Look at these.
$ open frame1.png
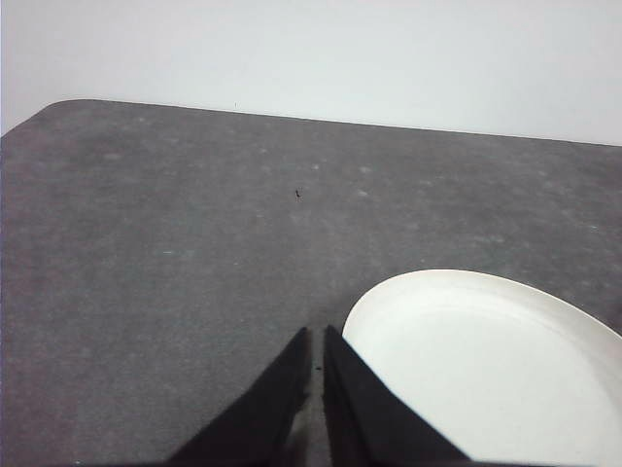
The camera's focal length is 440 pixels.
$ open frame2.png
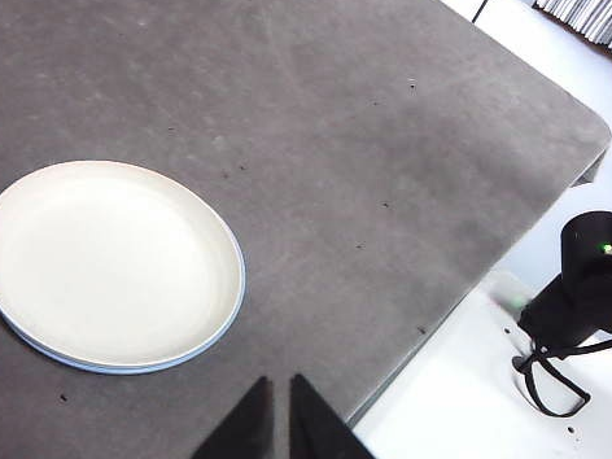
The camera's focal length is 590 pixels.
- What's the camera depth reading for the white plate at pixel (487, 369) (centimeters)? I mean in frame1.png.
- About 29.2 centimeters from the camera.
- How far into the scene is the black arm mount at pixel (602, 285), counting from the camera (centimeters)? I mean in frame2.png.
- Roughly 51.2 centimeters from the viewpoint.
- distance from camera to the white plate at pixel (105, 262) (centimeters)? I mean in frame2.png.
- 48.1 centimeters, roughly.
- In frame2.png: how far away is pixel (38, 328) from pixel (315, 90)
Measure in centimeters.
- They're about 46.9 centimeters apart.
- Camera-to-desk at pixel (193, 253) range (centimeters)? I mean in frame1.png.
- Approximately 36.2 centimeters.
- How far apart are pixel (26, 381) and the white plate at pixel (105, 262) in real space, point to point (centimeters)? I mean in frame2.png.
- Close to 11.5 centimeters.
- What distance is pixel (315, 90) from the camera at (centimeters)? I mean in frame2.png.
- About 76.2 centimeters.
